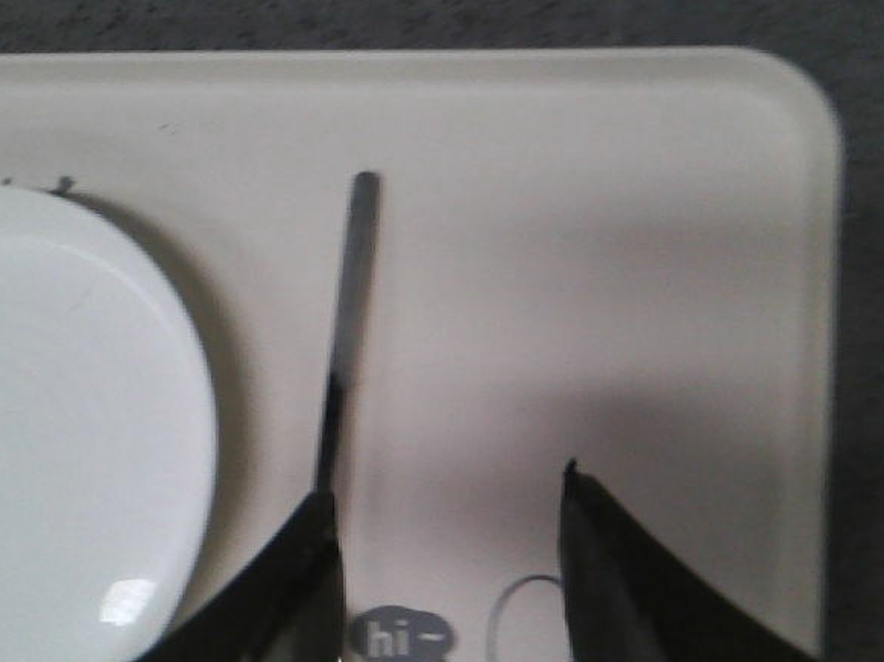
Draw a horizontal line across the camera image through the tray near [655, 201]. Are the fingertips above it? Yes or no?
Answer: No.
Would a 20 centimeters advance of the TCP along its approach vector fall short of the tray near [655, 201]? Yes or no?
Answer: No.
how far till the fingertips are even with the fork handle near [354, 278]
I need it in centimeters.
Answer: 13.5 centimeters.
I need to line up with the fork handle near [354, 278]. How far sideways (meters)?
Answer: Left by 0.031 meters.
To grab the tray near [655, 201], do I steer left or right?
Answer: Right.
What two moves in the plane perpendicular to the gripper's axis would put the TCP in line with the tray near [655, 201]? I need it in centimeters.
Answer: Right by 6.4 centimeters and up by 2.8 centimeters.
